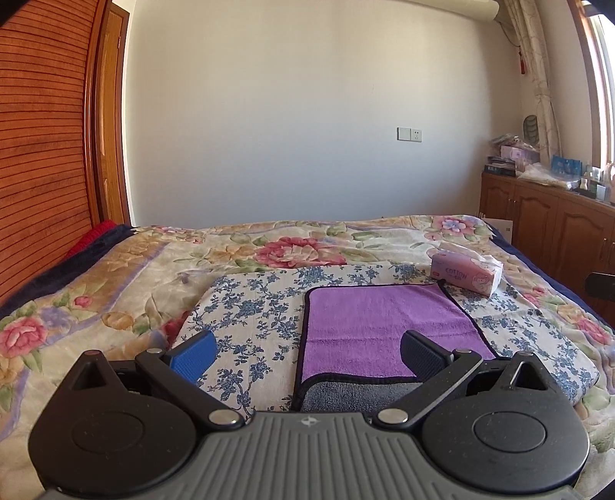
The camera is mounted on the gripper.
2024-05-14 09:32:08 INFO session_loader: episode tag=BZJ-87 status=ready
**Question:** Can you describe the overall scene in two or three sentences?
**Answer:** A bed with a floral cover fills the middle of a room with a plain pale wall. Layered cloths and a pink box lie on the bed, and a wooden cabinet with assorted items on top stands to the right. The dark jaws of a gripper with blue pads reach in from the bottom of the view.

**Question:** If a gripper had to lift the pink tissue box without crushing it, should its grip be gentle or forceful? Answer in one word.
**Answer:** Gentle

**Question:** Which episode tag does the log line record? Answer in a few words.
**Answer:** BZJ-87

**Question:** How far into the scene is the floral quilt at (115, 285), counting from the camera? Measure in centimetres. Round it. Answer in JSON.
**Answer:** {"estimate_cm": 58}

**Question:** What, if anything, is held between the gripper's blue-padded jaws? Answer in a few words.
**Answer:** Nothing, the jaws are open

